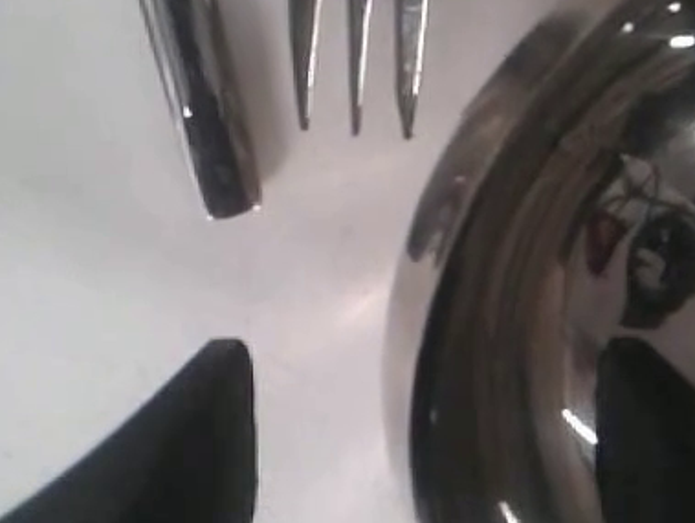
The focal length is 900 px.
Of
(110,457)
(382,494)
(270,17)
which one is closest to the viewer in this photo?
(110,457)

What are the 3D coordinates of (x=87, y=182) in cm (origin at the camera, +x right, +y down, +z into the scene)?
(-4.0, -1.2, 14.4)

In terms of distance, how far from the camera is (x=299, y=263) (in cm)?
15.4

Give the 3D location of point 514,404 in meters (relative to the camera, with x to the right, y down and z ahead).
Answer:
(0.022, 0.019, 0.121)

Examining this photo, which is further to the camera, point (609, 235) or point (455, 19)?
point (455, 19)

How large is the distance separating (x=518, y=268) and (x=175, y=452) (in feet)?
0.160

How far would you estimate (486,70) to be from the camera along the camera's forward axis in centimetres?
15.0

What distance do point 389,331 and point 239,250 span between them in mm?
30

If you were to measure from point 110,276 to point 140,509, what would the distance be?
2.84 inches

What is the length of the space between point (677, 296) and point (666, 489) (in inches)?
1.55

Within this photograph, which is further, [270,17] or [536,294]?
[270,17]

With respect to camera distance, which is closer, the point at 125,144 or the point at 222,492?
the point at 222,492

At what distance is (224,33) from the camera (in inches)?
5.55

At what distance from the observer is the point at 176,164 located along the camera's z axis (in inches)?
5.72

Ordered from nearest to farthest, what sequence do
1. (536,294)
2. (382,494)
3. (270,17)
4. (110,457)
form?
(110,457)
(536,294)
(270,17)
(382,494)

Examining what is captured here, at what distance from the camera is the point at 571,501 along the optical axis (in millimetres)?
126

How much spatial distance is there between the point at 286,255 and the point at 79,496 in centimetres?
7.3

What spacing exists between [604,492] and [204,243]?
0.073 m

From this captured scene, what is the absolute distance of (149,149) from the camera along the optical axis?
144 millimetres

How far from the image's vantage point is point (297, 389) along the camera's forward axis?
0.160 m

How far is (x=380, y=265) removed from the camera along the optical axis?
156mm

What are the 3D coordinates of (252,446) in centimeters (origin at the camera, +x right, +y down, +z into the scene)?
(-1.2, 2.3, 11.8)

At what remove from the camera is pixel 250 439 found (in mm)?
116
